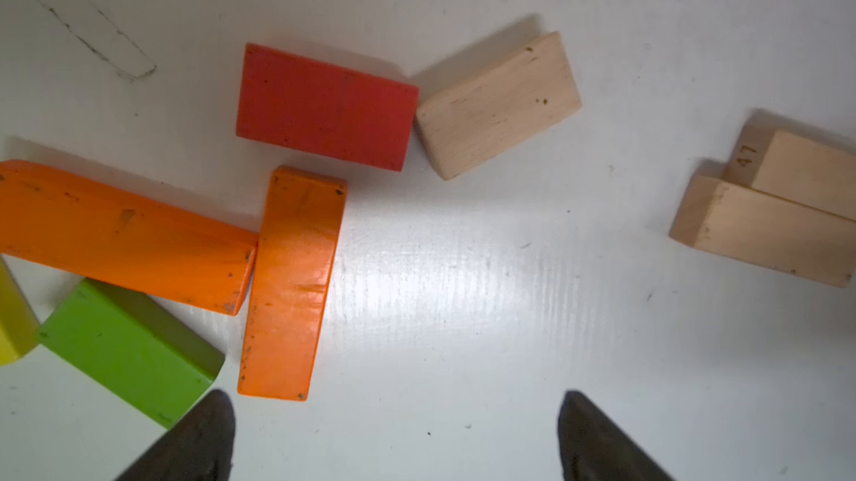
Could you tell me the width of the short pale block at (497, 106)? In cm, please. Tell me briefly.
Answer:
About 2.9 cm, judging by the image.
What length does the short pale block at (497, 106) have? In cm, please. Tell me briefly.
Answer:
Around 5.9 cm, longest side.
